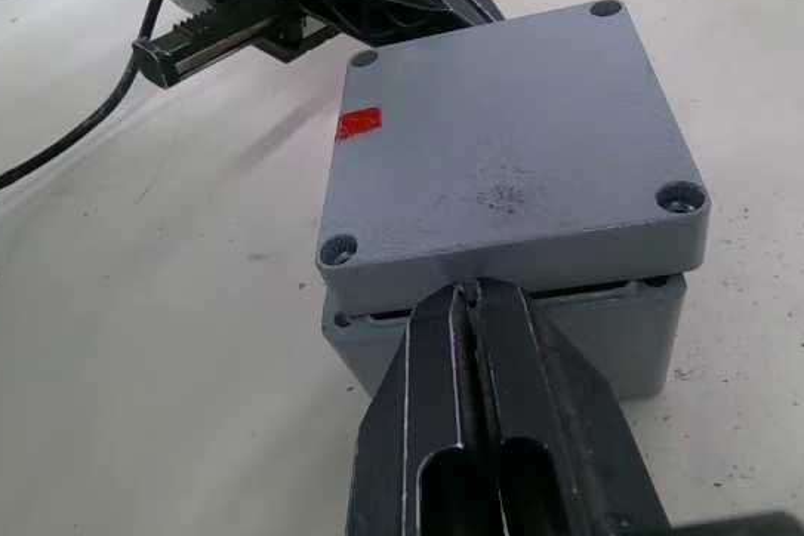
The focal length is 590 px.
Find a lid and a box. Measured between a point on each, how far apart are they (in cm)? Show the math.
Lid: at (504, 151), depth: about 11.1 cm
Box: at (630, 330), depth: about 10.9 cm
Difference across the image: about 4.1 cm
Depth difference = 11.1 - 10.9 = 0.2 cm
Total distance = sqrt(difference across the image^2 + depth difference^2) = sqrt(4.1^2 + 0.2^2) = 4.1 cm
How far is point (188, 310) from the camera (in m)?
0.178
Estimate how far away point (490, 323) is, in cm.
8.7
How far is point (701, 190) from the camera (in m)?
0.094
